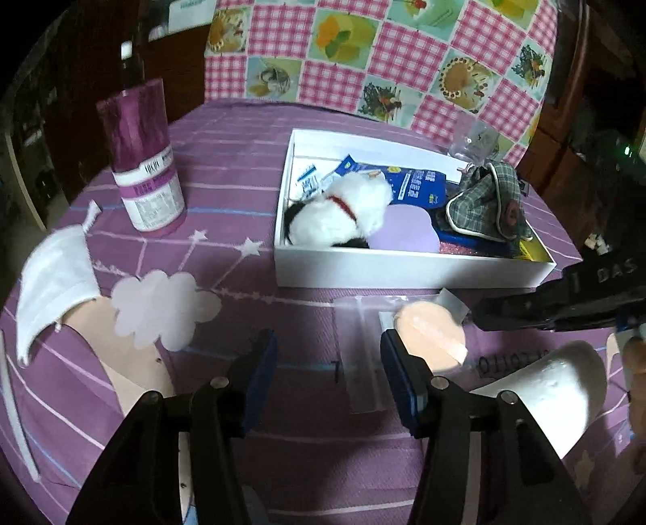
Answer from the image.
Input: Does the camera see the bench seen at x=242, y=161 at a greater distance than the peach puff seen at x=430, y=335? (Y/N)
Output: Y.
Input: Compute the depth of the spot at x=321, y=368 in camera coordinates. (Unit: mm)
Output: 143
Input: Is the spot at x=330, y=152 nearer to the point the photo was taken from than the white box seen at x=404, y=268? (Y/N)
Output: N.
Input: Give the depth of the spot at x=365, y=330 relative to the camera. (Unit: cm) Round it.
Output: 16
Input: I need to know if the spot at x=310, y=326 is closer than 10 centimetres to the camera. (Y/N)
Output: N.
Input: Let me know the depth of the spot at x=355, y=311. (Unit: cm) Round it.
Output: 17
